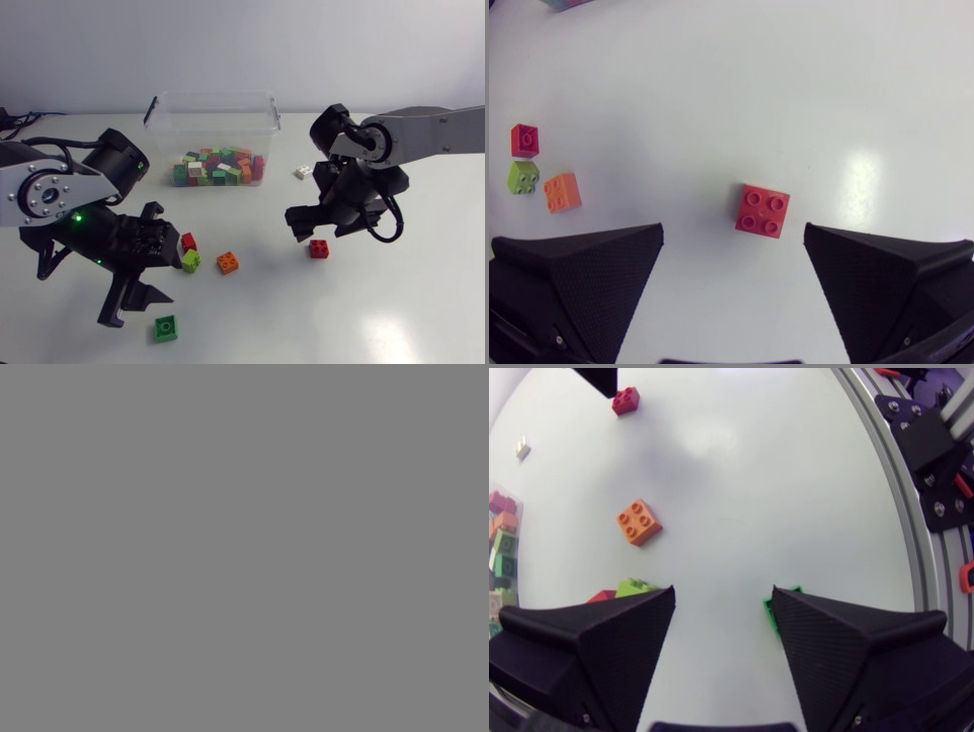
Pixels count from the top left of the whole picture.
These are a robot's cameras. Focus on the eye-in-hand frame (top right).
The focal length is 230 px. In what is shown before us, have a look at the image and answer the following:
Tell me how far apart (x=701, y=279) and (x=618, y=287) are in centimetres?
12.1

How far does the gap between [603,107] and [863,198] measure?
24.1cm

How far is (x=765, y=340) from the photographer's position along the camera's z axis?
175 mm

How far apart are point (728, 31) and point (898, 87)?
0.165 meters

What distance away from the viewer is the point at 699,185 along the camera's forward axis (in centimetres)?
17.5

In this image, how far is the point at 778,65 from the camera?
0.167 metres

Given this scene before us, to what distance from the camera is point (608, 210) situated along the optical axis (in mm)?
183

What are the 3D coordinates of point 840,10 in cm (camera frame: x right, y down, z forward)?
(10.6, -16.6, 15.9)

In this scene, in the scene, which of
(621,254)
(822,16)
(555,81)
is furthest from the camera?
(555,81)

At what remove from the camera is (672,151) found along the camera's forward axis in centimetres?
17.6

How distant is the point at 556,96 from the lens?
7.33 inches

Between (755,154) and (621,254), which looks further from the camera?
(755,154)

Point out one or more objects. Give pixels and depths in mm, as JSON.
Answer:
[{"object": "red brick", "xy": [761, 210], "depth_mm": 154}]

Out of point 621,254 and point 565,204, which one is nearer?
point 621,254

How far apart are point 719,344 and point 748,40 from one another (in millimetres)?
275

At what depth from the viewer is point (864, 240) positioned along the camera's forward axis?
0.063m

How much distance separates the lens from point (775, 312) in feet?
0.569

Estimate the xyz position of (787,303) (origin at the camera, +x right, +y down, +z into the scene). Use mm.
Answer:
(47, 104, 172)
